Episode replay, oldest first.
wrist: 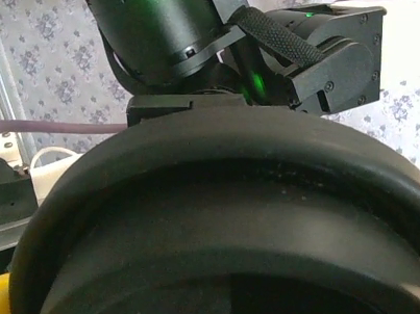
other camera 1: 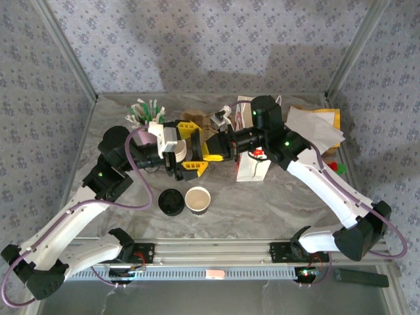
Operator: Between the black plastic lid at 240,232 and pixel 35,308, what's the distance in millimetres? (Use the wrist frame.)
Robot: 51 millimetres
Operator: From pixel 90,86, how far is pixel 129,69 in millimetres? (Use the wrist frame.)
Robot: 644 millimetres
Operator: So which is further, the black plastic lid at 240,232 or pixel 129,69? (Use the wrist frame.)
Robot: pixel 129,69
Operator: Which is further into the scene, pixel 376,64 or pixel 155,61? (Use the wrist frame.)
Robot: pixel 376,64
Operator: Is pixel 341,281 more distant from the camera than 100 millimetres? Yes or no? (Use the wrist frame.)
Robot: no
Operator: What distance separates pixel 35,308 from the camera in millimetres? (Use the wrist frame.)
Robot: 83 millimetres
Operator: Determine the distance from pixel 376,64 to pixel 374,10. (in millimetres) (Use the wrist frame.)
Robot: 32 millimetres
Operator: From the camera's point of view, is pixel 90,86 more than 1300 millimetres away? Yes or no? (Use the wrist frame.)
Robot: no
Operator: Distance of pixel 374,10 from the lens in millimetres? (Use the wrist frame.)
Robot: 229 millimetres
